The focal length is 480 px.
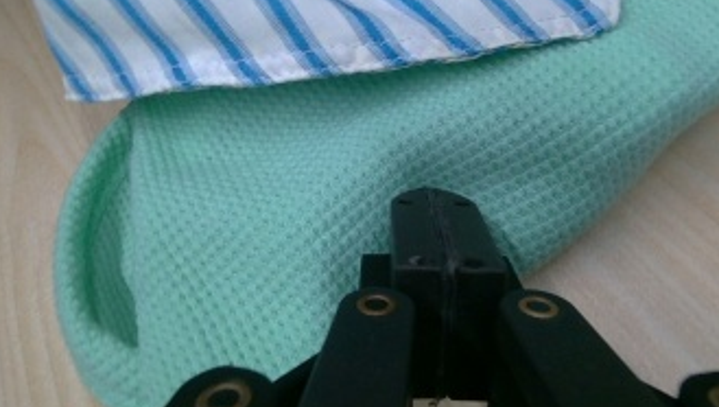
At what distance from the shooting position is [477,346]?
0.236 ft

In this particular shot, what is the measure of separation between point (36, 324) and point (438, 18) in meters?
0.14

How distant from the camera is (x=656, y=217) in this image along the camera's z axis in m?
0.12

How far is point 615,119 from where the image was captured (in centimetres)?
9.7

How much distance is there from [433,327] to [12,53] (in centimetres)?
19.2

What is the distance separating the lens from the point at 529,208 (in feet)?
0.31

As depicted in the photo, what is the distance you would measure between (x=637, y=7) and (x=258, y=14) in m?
0.09

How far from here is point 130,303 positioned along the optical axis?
0.10 meters

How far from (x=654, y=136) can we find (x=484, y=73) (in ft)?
0.14

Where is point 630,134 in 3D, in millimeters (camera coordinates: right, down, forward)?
(55, -14, 94)

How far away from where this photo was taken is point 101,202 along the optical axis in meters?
0.12

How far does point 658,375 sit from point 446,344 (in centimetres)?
6.4

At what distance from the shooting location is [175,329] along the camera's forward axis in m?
0.09

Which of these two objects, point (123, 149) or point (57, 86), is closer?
point (123, 149)

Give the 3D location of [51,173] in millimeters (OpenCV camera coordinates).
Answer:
(-97, -9, 153)

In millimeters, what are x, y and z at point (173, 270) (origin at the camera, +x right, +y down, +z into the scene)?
(-36, 13, 95)

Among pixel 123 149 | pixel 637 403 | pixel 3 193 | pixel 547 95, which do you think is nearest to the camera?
pixel 637 403

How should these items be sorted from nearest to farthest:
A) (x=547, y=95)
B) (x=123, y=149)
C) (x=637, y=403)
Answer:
1. (x=637, y=403)
2. (x=547, y=95)
3. (x=123, y=149)

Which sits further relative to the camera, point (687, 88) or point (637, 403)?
point (687, 88)

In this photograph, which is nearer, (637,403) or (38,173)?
(637,403)

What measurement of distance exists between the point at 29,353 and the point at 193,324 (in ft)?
0.23

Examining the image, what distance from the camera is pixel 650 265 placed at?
112 mm

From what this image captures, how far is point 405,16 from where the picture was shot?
122 millimetres
